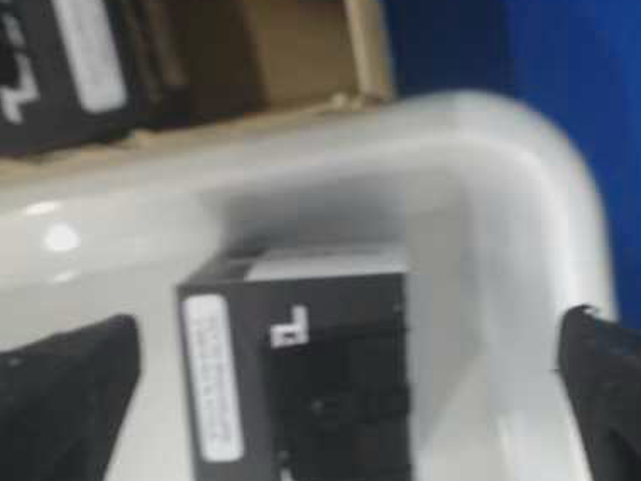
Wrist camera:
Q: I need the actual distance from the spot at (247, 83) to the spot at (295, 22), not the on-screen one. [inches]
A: 0.7 inches
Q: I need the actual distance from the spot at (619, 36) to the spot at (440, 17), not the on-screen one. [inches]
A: 1.6 inches
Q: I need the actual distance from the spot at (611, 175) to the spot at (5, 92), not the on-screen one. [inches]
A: 5.5 inches
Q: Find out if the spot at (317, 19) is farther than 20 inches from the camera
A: no
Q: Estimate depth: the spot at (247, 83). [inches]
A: 10.6 inches
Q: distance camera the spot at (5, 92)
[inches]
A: 8.6 inches
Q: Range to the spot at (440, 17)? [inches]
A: 10.3 inches
